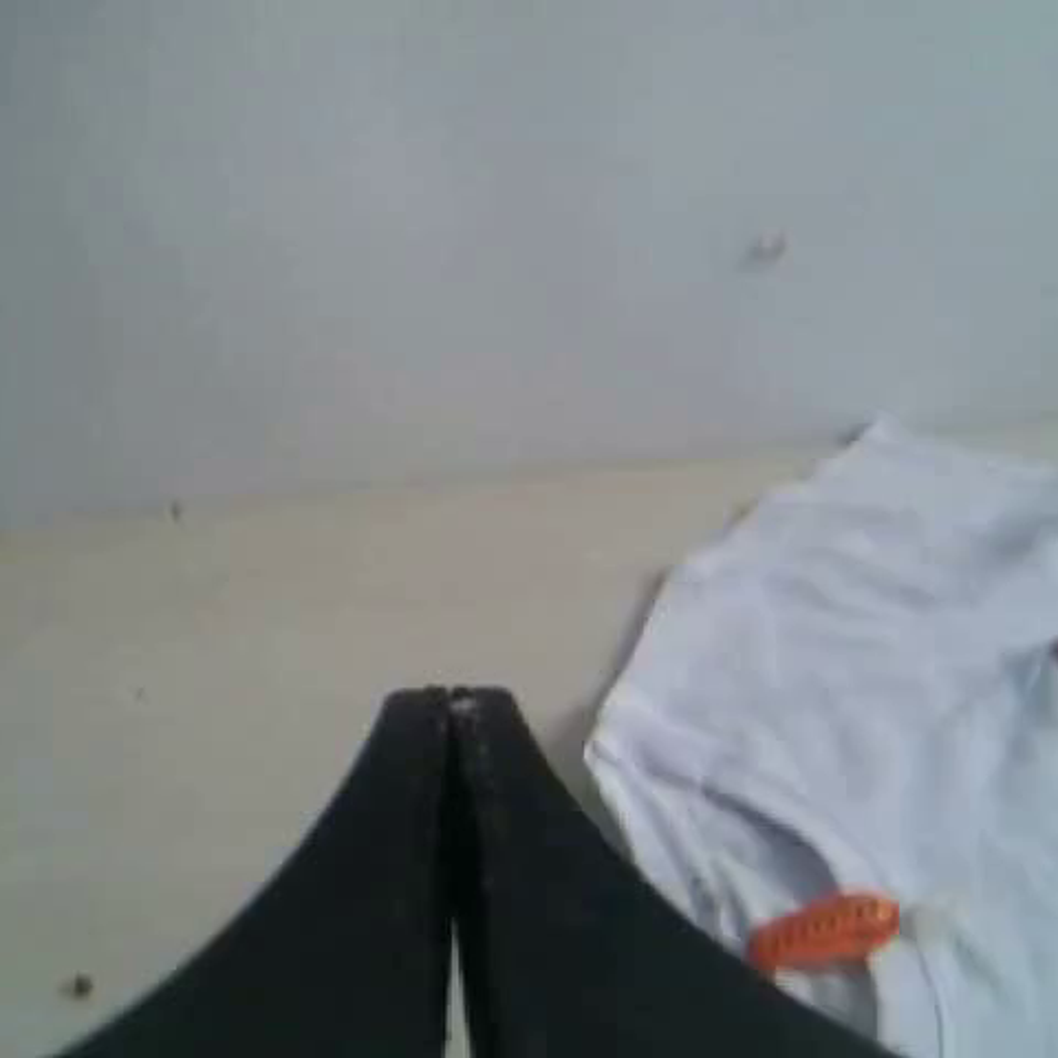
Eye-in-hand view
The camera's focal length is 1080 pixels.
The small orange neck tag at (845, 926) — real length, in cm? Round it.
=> 5cm
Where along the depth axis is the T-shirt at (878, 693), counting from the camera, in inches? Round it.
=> 18in
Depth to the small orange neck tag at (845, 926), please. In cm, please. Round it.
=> 34cm
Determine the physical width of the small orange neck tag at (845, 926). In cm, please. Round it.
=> 2cm
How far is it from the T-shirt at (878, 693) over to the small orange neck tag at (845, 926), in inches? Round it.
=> 5in
